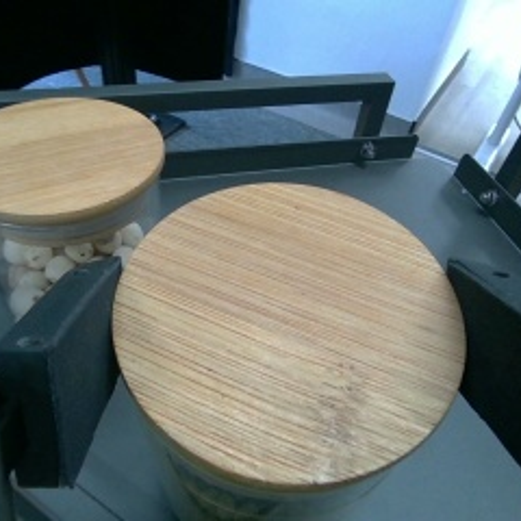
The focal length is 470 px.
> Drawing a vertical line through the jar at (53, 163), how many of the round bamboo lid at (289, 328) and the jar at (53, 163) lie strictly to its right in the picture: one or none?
one
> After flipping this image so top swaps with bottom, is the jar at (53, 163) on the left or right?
left
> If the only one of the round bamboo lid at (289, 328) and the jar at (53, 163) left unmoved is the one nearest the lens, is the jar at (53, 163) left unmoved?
no
